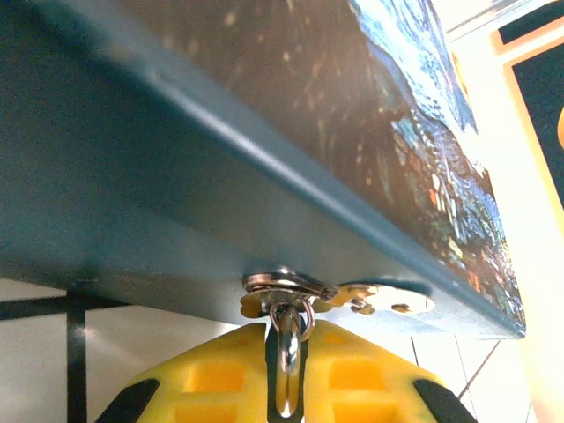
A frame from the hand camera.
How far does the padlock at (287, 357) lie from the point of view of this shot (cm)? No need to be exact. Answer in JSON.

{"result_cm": 7}

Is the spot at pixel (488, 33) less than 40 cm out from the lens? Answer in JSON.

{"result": false}

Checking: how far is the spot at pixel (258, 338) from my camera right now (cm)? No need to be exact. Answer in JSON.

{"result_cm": 8}

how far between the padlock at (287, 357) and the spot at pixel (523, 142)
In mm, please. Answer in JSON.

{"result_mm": 659}

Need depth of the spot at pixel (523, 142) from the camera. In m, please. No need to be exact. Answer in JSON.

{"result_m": 0.57}

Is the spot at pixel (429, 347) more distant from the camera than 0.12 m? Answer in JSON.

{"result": true}

